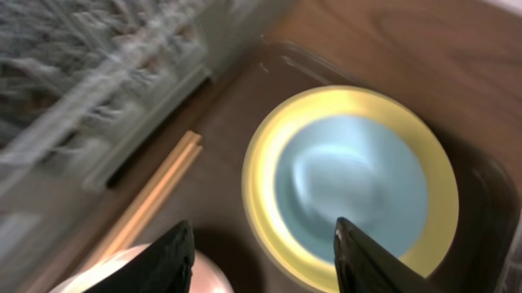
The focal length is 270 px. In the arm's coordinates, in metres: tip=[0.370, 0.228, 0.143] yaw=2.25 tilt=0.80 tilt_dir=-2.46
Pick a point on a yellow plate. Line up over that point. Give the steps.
Yellow plate: pixel (320, 102)
Spot straight below the gripper: (259, 245)
Gap right in the image ≈ 0.062 m
Gap up in the image ≈ 0.137 m
Image right, in the arm's axes = (cos(yaw), sin(yaw)) = (cos(2.25), sin(2.25)) = (-0.628, 0.778)
Image up, in the arm's axes = (-sin(yaw), cos(yaw)) = (-0.778, -0.628)
Move = gap right × image right + gap up × image up = 0.062 × (-0.628, 0.778) + 0.137 × (-0.778, -0.628) = (-0.146, -0.038) m
Target = tip + move = (0.370, 0.228) + (-0.146, -0.038) = (0.224, 0.190) m
Distance to move = √((-0.146)² + (-0.038)²) = 0.151 m
Lined up before moving (within 0.02 m)? 0.151 ≥ 0.02, so no
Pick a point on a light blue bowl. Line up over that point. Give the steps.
Light blue bowl: pixel (351, 174)
Spot straight below the gripper: (259, 245)
Gap right in the image ≈ 0.088 m
Gap up in the image ≈ 0.064 m
Image right, in the arm's axes = (cos(yaw), sin(yaw)) = (cos(2.25), sin(2.25)) = (-0.628, 0.778)
Image up, in the arm's axes = (-sin(yaw), cos(yaw)) = (-0.778, -0.628)
Move = gap right × image right + gap up × image up = 0.088 × (-0.628, 0.778) + 0.064 × (-0.778, -0.628) = (-0.105, 0.028) m
Target = tip + move = (0.370, 0.228) + (-0.105, 0.028) = (0.265, 0.256) m
Distance to move = √((-0.105)² + 0.028²) = 0.109 m
Lined up before moving (within 0.02 m)? 0.109 ≥ 0.02, so no
